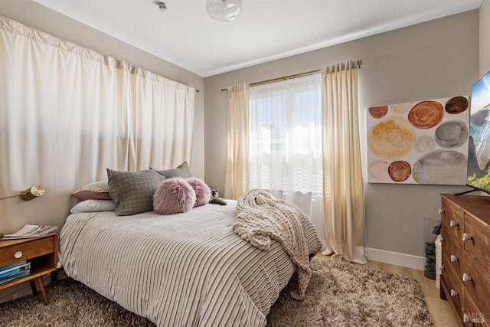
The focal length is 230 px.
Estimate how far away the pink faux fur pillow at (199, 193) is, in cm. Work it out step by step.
Edges: (194, 177), (203, 205)
Physical size: about 32.8 cm
Size in pixels = sqrt((203 - 194)^2 + (205 - 177)^2) = 29 px
Distance = focal length * physical size / size in pixels = 230 * 32.8 / 29 = 260.1 cm
